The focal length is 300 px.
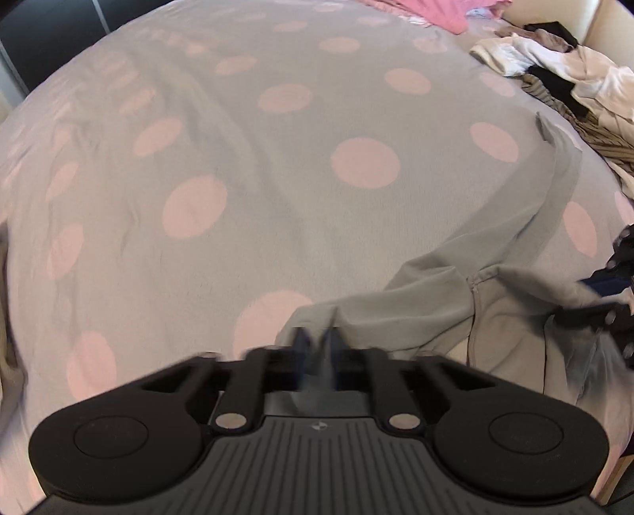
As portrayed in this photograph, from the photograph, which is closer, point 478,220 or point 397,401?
point 397,401

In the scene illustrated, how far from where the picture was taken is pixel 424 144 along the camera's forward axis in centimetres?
28.5

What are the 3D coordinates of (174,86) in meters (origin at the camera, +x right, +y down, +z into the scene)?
(-0.229, -0.283, 0.362)

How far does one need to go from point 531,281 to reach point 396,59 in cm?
39.2

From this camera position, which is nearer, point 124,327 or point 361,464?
point 361,464

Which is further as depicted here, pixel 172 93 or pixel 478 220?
pixel 172 93

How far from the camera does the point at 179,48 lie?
1.429ft

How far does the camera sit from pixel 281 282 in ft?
0.73

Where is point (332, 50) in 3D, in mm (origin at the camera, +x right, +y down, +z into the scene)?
(21, -346, 384)

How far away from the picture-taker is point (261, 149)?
0.28 metres

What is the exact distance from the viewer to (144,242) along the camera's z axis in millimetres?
242

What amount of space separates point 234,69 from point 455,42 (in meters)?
0.44

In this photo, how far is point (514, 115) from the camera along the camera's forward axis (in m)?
0.32

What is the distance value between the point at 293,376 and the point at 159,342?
16.1 centimetres

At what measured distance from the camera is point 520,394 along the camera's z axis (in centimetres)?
6.0

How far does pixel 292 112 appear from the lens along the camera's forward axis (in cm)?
31.1

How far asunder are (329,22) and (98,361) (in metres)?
0.66

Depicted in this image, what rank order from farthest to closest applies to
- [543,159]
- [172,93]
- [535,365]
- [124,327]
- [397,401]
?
1. [172,93]
2. [543,159]
3. [124,327]
4. [535,365]
5. [397,401]

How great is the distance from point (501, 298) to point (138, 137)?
0.44 metres

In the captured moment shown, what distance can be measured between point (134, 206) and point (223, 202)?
10.5cm

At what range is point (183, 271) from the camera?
0.750 ft

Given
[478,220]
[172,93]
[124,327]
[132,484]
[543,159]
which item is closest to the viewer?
[132,484]

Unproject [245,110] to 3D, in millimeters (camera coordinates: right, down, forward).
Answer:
(-90, -189, 317)
